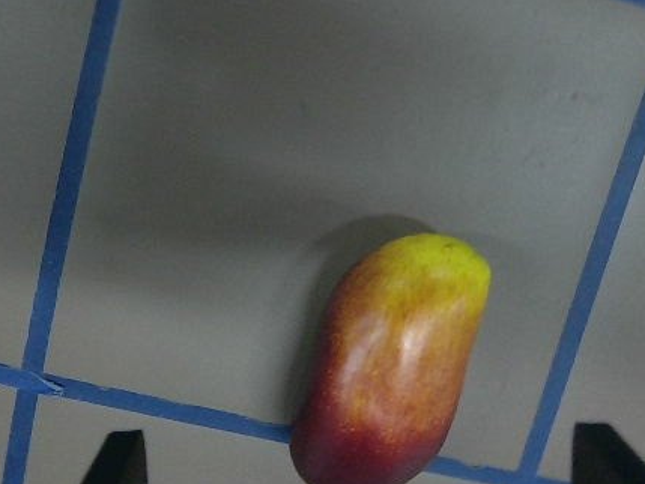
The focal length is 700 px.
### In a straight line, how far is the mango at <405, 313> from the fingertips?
11.3 cm

